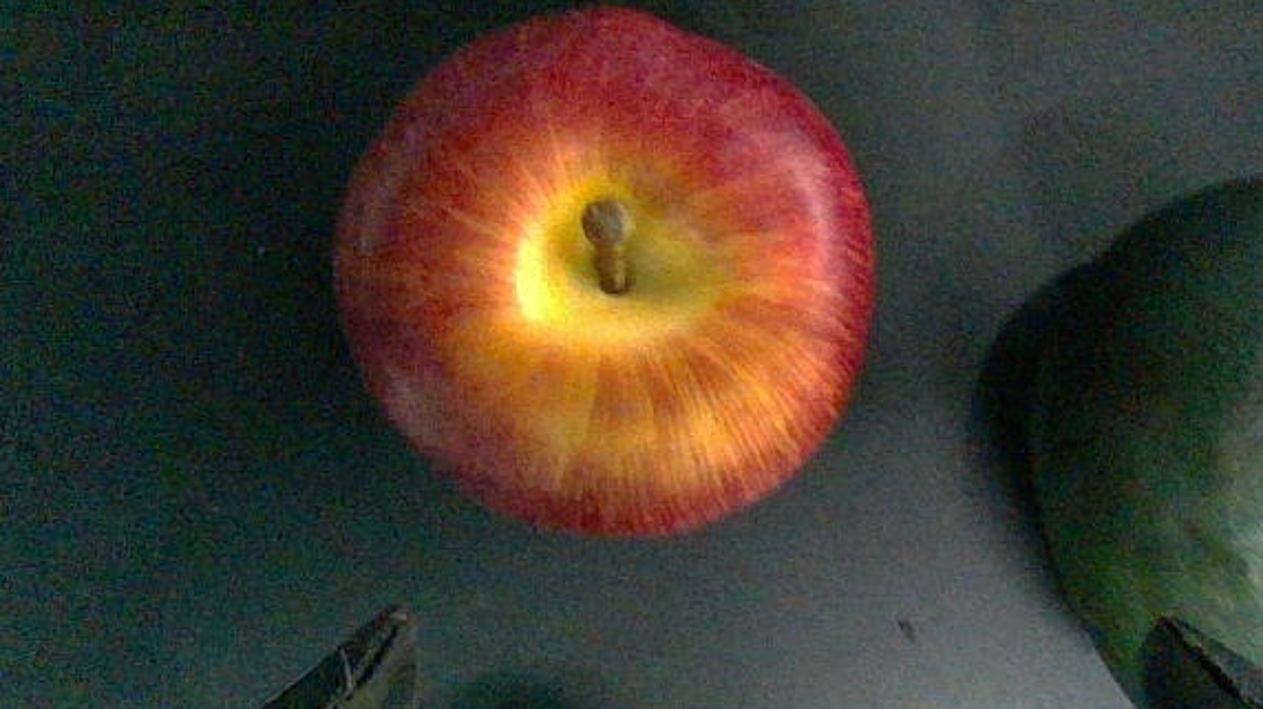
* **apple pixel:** <601, 270>
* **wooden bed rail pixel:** No wooden bed rail in view.
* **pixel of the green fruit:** <1226, 425>
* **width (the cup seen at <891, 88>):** Can't see any cup.
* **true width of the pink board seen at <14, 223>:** Not visible.
